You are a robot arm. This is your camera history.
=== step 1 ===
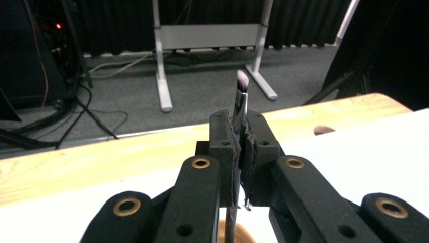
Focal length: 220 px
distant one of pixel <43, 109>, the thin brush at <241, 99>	pixel <43, 109>
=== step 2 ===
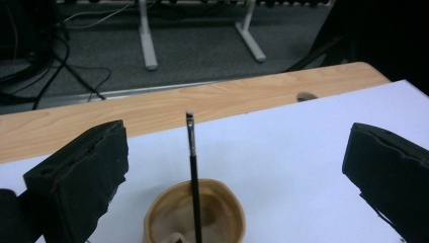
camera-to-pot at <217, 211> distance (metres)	0.20
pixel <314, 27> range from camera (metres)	1.98
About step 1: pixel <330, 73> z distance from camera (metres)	1.36
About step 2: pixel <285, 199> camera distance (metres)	0.27
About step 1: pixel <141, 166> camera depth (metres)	0.32
